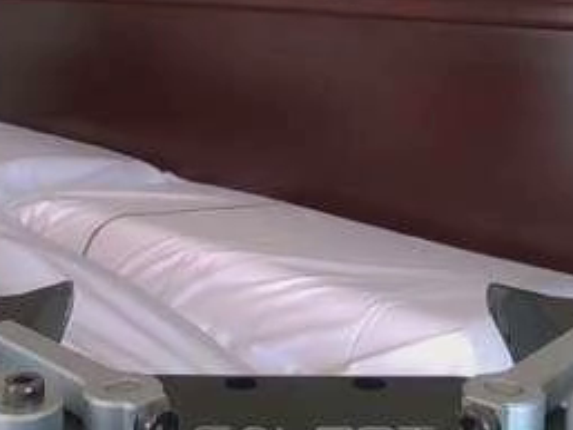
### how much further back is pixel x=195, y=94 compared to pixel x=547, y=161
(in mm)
428 mm

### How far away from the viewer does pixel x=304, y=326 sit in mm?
778 mm

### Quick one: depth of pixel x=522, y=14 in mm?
1109 mm

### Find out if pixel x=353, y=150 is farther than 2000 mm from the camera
No

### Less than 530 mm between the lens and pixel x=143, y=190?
No

